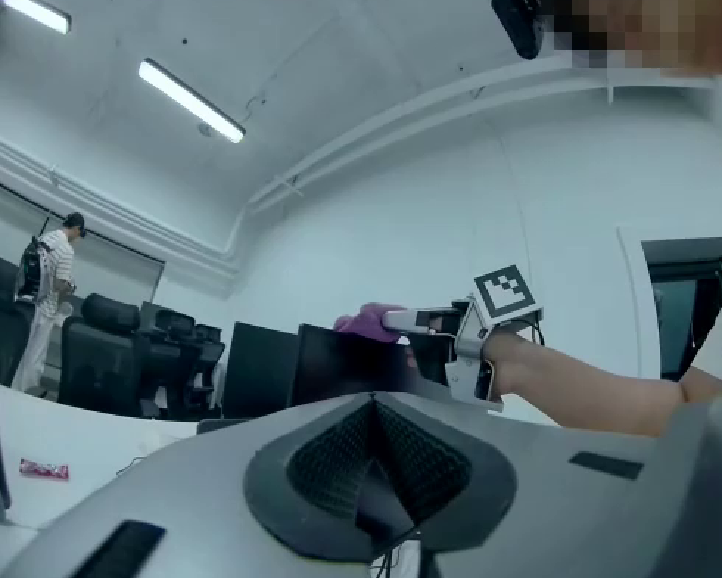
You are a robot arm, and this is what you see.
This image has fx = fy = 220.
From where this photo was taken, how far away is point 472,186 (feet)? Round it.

Roughly 4 ft.

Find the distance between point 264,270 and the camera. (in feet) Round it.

Its depth is about 9 ft.

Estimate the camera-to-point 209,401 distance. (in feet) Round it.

About 6 ft.

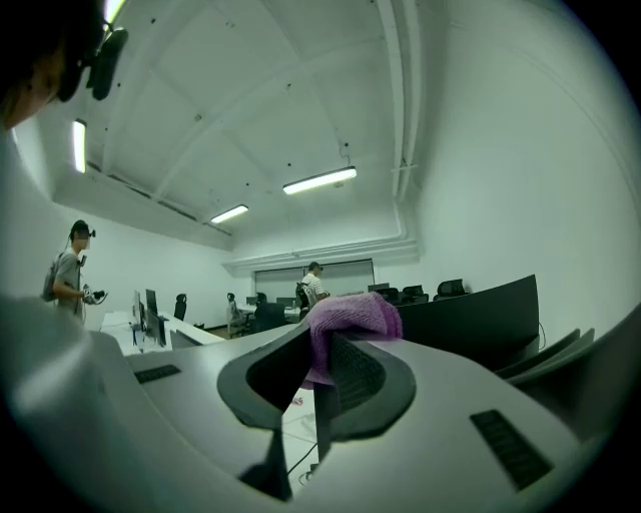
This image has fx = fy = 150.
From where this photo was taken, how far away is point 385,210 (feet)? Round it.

Roughly 11 ft.

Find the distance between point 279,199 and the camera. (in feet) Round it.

Its depth is about 12 ft.

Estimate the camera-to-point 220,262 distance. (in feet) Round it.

About 15 ft.

